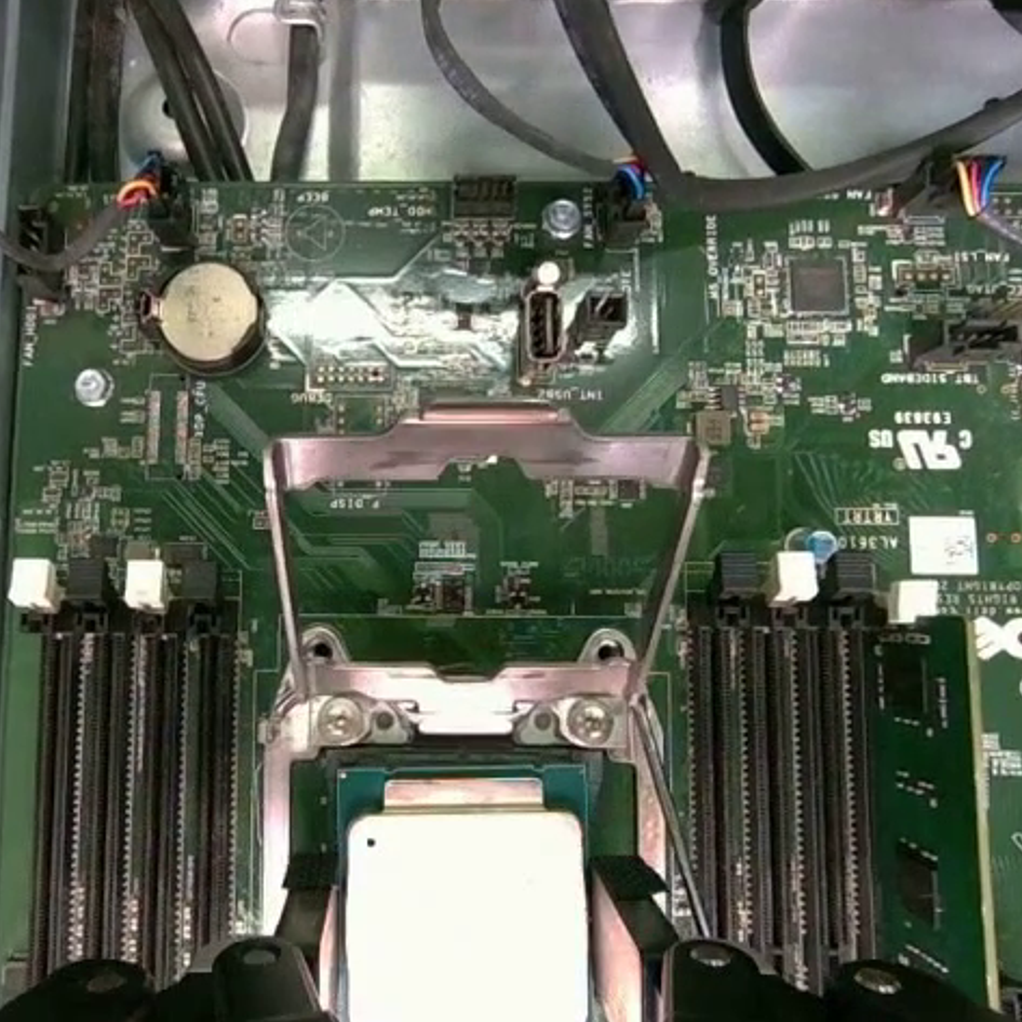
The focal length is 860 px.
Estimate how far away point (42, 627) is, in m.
0.15
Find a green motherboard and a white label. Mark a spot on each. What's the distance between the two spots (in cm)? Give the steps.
Green motherboard: pixel (873, 370), depth ≈ 17.1 cm
White label: pixel (943, 541), depth ≈ 16.7 cm
Difference in the image plane ≈ 3.6 cm
Depth difference = 17.1 - 16.7 = 0.4 cm
Distance = √(difference in the image plane² + depth difference²) = √(3.6² + 0.4²) = 3.6 cm
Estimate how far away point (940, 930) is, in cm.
13.7
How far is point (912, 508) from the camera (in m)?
0.17
